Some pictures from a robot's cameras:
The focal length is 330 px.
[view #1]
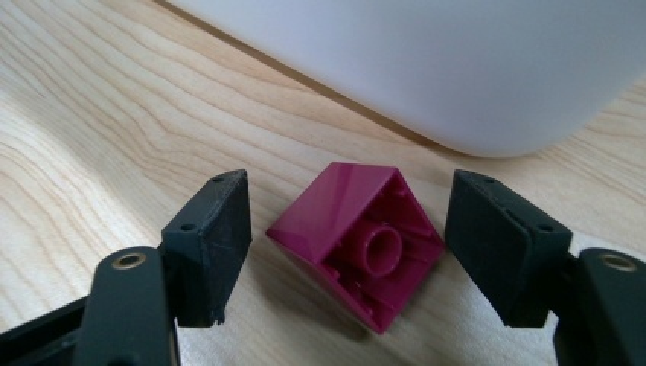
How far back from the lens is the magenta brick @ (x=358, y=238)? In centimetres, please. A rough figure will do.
7
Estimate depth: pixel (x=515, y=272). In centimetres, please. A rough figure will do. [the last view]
7
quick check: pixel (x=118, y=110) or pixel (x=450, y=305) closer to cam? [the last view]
pixel (x=450, y=305)
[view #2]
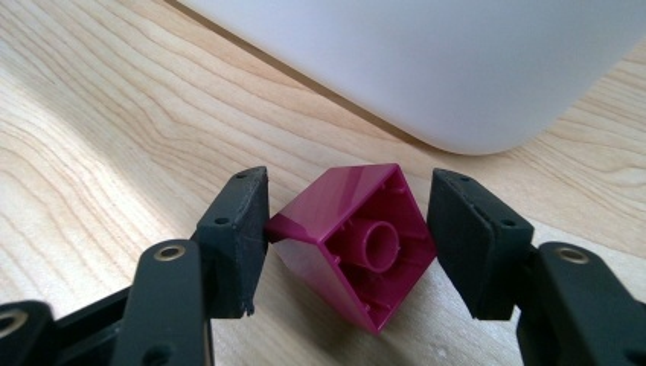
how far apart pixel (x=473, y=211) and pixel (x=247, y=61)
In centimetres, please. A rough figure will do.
12
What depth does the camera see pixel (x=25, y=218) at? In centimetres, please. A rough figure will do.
12
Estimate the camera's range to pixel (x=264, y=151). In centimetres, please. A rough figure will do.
13
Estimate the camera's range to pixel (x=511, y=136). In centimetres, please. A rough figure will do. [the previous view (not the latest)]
9
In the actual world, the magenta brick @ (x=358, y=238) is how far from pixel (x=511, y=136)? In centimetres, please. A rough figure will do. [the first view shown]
6
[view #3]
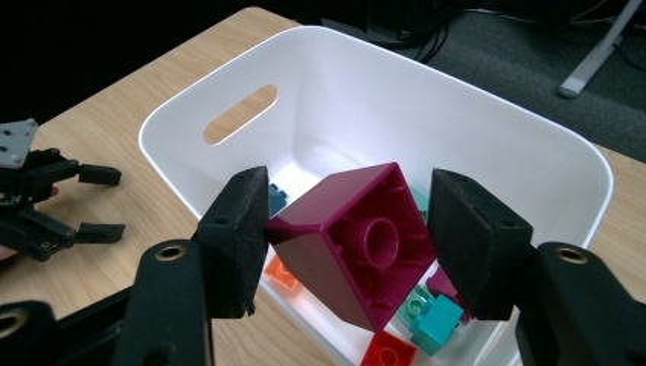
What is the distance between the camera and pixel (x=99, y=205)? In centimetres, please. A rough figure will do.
38
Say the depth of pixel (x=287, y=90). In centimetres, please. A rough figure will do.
32
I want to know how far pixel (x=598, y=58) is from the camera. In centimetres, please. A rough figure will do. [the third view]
131
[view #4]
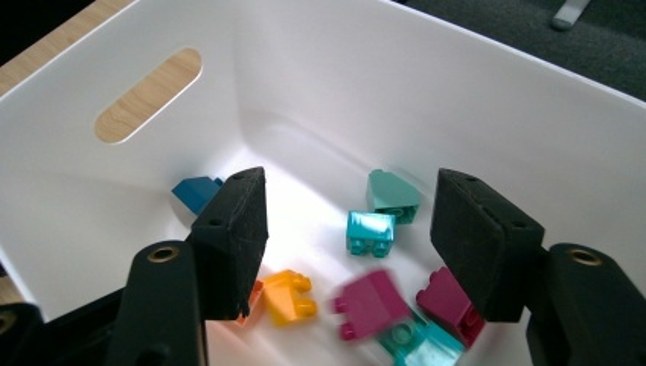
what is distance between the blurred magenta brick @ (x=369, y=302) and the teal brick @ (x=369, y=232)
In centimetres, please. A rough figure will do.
4
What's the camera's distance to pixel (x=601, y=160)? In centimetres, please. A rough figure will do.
14
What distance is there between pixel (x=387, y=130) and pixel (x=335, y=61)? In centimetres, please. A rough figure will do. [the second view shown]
4
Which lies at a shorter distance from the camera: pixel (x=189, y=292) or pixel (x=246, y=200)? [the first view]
pixel (x=189, y=292)
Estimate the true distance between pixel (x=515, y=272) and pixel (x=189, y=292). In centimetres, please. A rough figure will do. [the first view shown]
6
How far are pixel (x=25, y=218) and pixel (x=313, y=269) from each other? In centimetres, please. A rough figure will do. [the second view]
12
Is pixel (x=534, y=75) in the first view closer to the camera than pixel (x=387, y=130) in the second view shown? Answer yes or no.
yes
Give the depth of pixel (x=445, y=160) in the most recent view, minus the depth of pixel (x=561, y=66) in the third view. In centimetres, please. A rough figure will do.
-117
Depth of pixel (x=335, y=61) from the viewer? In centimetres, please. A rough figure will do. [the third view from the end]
12
